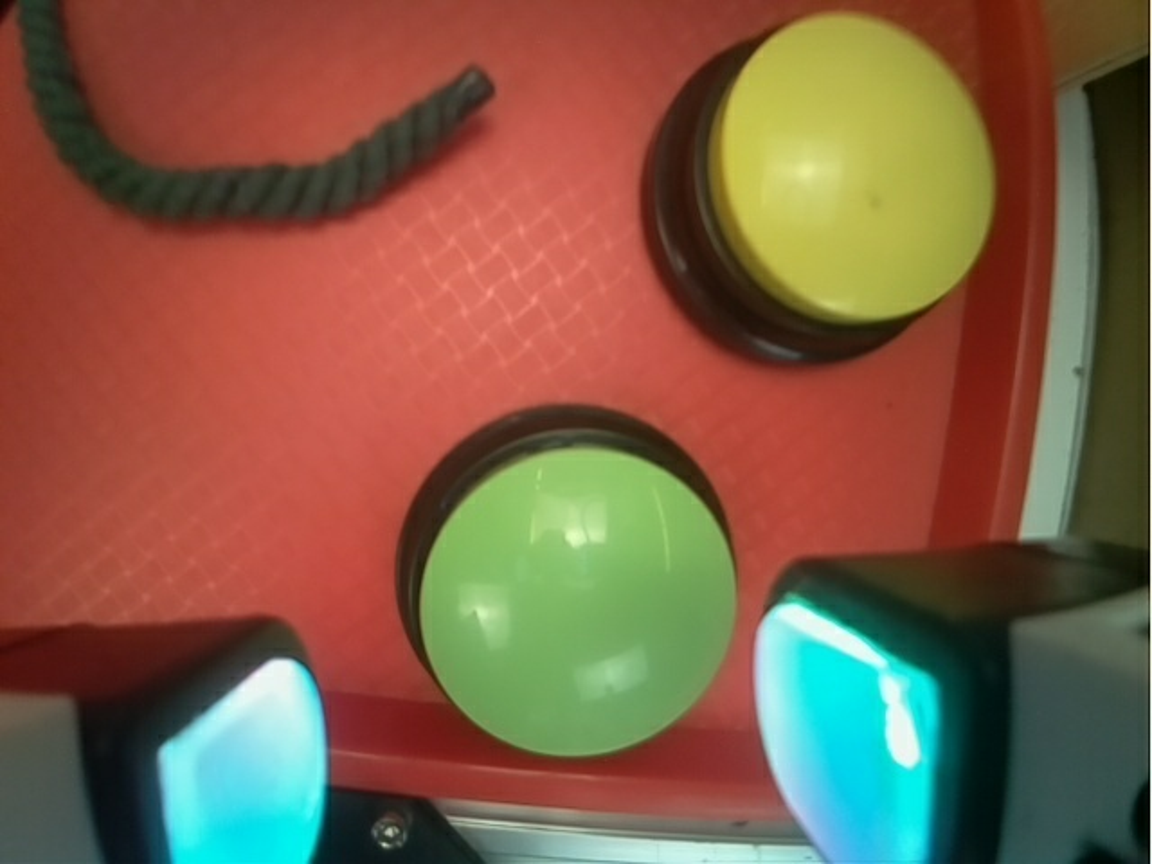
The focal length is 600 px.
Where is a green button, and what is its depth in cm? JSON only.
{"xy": [578, 593], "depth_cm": 12.7}
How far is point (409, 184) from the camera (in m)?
0.154
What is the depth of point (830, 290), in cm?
13.1
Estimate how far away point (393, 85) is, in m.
0.151
